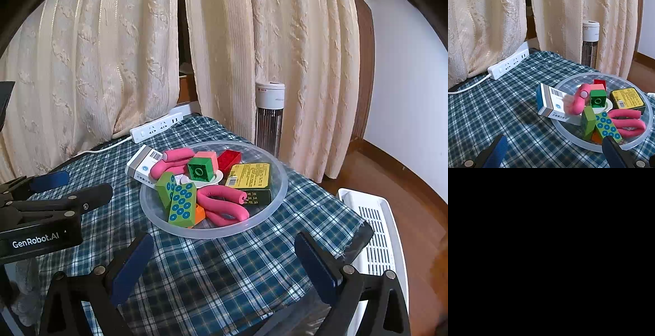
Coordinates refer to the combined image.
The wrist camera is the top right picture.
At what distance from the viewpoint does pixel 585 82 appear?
1.164ft

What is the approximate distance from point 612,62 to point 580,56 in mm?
755

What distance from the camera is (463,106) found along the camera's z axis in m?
0.323

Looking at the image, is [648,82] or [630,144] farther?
[648,82]

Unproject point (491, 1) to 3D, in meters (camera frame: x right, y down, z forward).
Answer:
(-0.212, -0.304, 0.371)

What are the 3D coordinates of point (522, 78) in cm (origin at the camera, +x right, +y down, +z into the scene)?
(-9.2, -1.7, 40.5)

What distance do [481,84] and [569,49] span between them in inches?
16.40

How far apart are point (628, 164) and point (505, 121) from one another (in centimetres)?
25.8

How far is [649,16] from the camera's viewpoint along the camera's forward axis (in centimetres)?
162.3

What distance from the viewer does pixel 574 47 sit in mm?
603

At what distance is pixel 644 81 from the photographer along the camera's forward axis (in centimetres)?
159.4

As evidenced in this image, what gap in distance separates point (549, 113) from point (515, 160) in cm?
10.5

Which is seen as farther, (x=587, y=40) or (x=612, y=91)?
(x=587, y=40)

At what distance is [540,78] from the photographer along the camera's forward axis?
0.398m

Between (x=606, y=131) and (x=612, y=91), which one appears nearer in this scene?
(x=606, y=131)

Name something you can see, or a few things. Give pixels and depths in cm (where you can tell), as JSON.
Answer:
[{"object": "yellow-green box", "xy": [627, 99], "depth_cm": 24.3}, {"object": "clear plastic bowl", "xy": [648, 117]}, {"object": "white power strip", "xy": [507, 63], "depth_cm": 44.8}]

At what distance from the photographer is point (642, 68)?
190.7 centimetres

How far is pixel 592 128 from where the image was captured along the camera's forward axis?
19.6cm
